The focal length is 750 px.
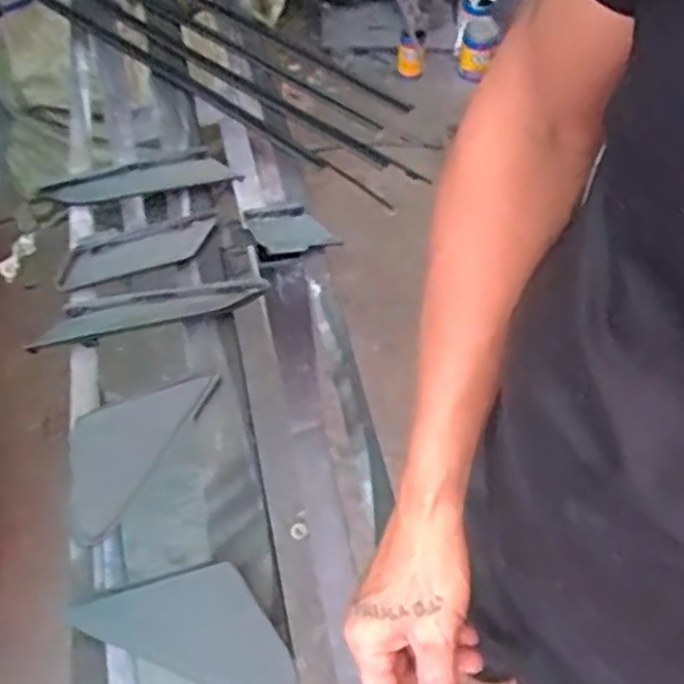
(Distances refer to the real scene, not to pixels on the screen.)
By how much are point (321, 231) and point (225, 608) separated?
1.279ft

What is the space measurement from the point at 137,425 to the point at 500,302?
36.2 centimetres

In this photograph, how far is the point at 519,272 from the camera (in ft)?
1.416

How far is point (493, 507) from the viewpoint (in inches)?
17.81

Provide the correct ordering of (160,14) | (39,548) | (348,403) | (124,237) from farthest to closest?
(39,548), (160,14), (124,237), (348,403)

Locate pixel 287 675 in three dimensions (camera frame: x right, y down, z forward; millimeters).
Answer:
(-38, 235, 529)

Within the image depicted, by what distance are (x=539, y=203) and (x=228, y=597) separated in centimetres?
36.0

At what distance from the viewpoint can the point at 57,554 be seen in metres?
1.355

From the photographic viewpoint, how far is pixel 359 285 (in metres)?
1.671

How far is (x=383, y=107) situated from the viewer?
6.348 ft

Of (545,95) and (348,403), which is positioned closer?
(545,95)

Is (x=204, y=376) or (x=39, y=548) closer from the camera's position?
(x=204, y=376)

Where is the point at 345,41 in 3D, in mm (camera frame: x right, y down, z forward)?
(10, -854, 2145)

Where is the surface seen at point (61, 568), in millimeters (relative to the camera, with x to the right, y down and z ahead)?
(-507, 410, 1352)

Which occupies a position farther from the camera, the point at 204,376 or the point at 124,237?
the point at 124,237

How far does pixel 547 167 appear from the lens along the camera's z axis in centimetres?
41.6

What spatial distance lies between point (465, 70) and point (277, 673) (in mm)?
1879

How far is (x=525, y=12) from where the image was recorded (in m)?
0.384

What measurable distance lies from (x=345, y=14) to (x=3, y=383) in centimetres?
139.7

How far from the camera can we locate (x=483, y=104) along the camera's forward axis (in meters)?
0.411

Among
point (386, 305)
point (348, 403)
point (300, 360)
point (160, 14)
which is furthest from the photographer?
point (386, 305)

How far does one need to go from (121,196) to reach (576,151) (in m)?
0.551

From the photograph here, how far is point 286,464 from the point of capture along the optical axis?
1.401 meters
